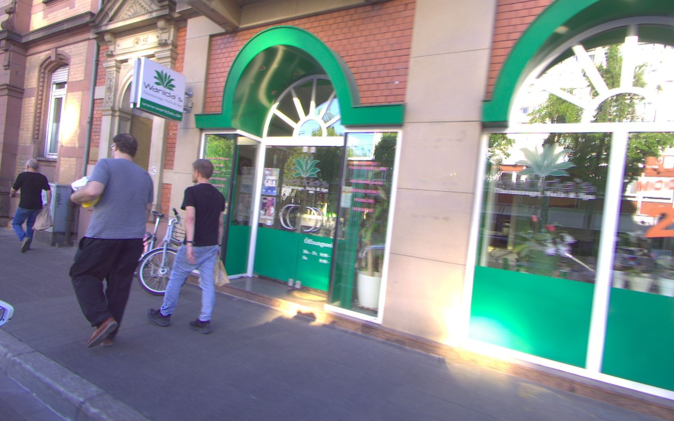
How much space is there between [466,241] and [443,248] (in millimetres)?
239

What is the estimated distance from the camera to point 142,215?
3.16m

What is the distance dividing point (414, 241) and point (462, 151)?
1062mm

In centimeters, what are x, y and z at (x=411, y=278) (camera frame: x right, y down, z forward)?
(82, 63, 385)

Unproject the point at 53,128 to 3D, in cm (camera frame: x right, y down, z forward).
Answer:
(-738, -227, 897)

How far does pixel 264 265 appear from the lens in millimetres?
5681

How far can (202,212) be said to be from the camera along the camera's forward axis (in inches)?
141

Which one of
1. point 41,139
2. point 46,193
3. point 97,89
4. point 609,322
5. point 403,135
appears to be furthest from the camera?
point 41,139

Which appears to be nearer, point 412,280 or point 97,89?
point 412,280

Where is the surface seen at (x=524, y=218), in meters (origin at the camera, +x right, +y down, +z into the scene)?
(4.81, -0.03, 8.95)

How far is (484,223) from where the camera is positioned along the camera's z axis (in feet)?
12.3

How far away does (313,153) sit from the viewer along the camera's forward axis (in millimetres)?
5289

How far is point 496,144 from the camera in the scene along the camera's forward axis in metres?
3.85

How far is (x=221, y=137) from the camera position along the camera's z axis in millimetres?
5918

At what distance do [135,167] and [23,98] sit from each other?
29.8 ft

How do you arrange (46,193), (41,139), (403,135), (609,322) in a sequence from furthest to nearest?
(41,139) > (46,193) > (403,135) > (609,322)

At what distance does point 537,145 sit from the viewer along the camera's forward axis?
3.48 m

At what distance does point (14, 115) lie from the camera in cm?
901

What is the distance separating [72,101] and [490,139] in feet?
28.9

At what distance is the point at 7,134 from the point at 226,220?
9082mm

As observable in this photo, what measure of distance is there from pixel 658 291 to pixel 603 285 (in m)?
1.01

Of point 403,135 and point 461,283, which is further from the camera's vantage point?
point 403,135

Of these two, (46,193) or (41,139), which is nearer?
(46,193)
